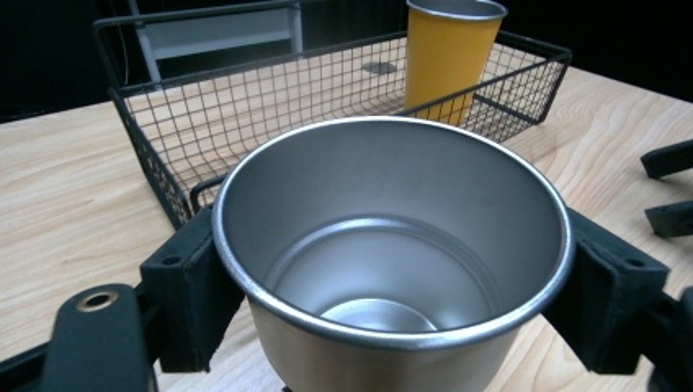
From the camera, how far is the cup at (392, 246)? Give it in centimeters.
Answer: The depth is 11.9 centimeters.
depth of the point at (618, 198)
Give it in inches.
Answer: About 11.5 inches from the camera.
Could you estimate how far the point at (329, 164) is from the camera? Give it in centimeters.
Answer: The point at (329, 164) sits about 10.3 centimeters away.
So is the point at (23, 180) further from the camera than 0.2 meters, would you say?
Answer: Yes
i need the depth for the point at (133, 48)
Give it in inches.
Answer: The depth is 70.1 inches.
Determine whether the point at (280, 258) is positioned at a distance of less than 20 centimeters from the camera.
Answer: Yes
